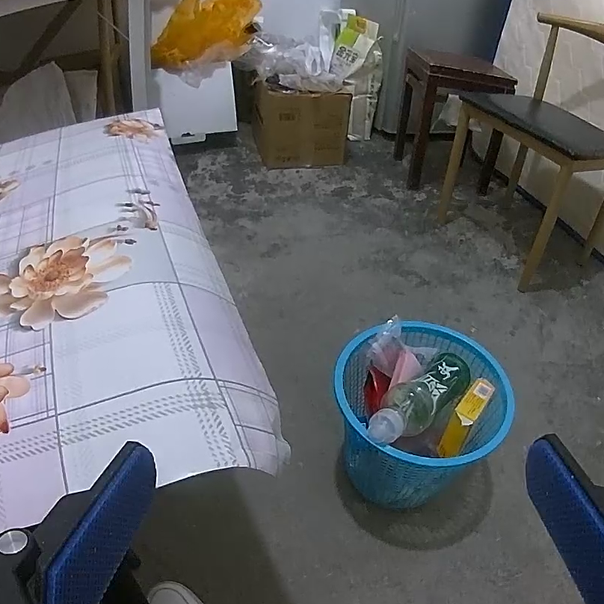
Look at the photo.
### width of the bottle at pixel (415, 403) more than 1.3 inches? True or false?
true

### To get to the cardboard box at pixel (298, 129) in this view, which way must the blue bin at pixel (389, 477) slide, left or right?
left

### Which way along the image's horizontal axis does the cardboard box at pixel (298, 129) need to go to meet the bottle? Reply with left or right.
right

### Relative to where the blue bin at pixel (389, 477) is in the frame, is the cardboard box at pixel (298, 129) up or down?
up

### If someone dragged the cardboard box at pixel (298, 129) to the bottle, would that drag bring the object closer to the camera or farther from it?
closer

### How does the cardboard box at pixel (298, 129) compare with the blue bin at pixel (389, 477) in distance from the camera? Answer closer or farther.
farther

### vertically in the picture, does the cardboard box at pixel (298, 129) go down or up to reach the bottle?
down

